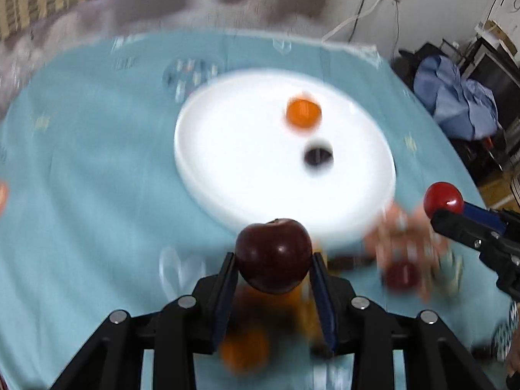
If I'm looking into the lens and want the red fruit at x=442, y=195 moved next to the dark fruit at x=273, y=253, do I move it to my right or left? -> right
Which way would you flick the dark fruit at x=273, y=253, right or left from the camera's view, to widen its gap to the red fruit at x=442, y=195? -> left
